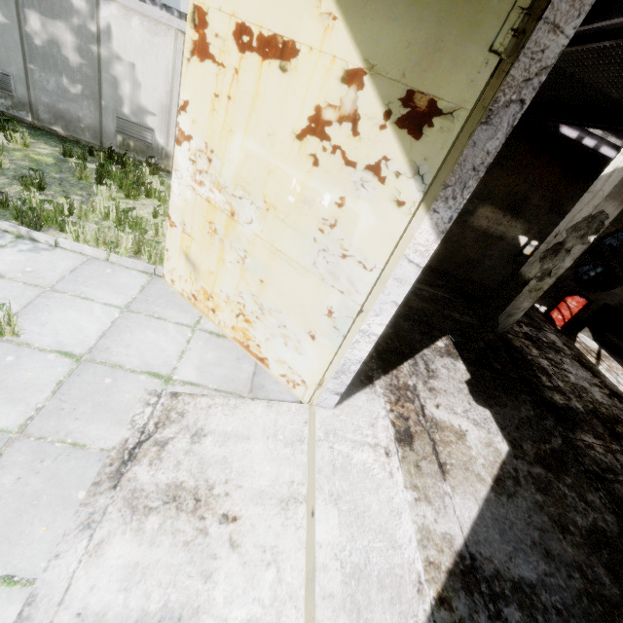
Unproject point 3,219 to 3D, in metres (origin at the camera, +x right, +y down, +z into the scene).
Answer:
(-5.02, -1.50, 5.07)

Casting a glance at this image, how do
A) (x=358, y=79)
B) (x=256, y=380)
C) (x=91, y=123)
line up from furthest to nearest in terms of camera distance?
(x=91, y=123) → (x=256, y=380) → (x=358, y=79)

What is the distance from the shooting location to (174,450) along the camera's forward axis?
3.12m

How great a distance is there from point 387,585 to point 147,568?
6.35 ft

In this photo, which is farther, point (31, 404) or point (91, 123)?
point (91, 123)

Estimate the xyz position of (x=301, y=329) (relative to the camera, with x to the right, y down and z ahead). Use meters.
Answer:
(-0.11, 0.20, 3.40)

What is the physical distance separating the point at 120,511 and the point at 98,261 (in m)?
3.97

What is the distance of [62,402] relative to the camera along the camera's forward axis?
10.6 ft

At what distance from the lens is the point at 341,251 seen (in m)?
2.83

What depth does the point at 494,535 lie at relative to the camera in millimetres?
3299

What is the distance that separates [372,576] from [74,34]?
11558 millimetres

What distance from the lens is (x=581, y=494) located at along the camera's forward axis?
166 inches

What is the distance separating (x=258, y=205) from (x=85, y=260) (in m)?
3.59

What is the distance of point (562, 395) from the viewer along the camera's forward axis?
6.14 m

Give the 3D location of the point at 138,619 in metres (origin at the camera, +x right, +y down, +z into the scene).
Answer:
(-1.19, 2.12, 2.15)

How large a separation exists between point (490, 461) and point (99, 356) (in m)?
5.13

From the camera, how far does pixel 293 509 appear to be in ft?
9.31

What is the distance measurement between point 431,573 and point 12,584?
3266 mm

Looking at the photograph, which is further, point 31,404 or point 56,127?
point 56,127

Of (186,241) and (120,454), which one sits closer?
(120,454)

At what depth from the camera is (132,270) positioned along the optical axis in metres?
5.22

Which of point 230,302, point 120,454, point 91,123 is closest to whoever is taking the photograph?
point 120,454

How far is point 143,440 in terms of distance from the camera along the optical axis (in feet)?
10.4
